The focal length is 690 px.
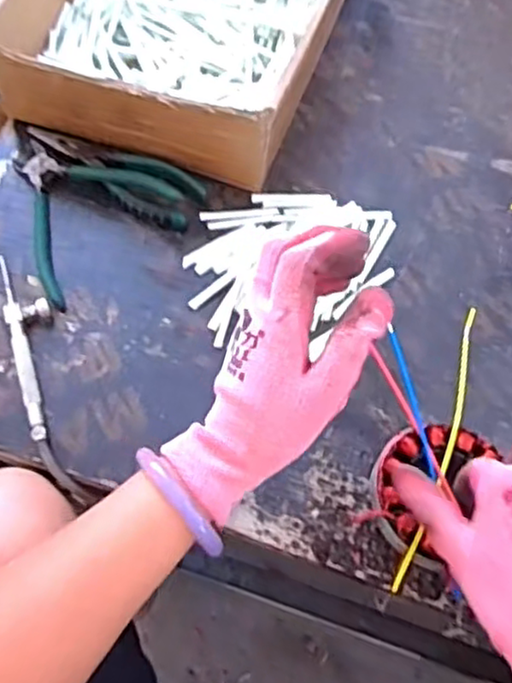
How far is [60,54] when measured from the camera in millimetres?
571

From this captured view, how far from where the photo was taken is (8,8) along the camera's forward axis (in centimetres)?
51.5

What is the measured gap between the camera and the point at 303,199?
0.553 metres

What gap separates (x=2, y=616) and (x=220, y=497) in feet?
0.396

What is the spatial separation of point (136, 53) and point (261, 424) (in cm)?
39.4

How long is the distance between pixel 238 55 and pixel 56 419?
358mm

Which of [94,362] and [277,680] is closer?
[94,362]

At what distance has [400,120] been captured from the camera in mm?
602

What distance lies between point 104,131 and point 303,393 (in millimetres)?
320

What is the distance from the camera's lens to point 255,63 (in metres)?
0.600

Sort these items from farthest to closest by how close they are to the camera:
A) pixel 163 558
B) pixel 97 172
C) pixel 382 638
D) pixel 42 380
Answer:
pixel 382 638
pixel 97 172
pixel 42 380
pixel 163 558

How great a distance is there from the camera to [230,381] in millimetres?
369

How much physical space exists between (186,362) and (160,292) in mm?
61

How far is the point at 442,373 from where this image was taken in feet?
1.624

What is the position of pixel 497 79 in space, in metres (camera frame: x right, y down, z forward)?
(0.221, -0.240, 0.631)

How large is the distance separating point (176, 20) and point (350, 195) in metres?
0.236

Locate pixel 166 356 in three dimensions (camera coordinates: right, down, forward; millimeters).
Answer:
(-65, 10, 494)

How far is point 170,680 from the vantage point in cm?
91.0

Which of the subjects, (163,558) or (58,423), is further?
(58,423)

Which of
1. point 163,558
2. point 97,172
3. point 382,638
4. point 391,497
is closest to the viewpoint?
point 163,558

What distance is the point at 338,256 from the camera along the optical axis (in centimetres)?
36.5

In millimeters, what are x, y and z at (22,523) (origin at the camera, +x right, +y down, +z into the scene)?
(-135, 105, 393)

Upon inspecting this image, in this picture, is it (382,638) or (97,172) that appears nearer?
(97,172)
